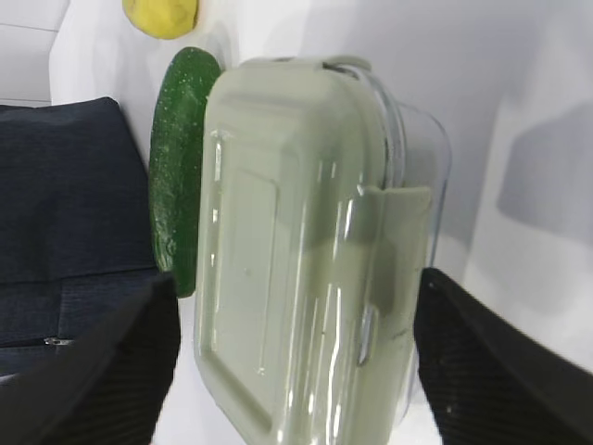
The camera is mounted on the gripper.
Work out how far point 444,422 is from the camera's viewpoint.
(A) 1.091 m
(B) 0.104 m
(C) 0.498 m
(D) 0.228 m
(B)

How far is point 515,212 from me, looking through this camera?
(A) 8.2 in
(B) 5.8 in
(B)

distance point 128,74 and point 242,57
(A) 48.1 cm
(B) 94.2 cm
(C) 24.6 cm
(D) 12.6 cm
(C)

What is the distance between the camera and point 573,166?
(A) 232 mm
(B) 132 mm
(B)

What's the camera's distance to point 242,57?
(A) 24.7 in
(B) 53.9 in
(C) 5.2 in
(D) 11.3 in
(D)

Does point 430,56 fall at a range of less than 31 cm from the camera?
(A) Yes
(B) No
(A)

